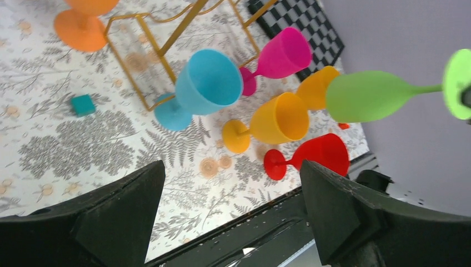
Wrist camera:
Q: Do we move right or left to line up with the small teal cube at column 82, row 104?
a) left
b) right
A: a
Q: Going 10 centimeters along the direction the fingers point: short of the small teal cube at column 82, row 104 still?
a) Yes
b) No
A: a
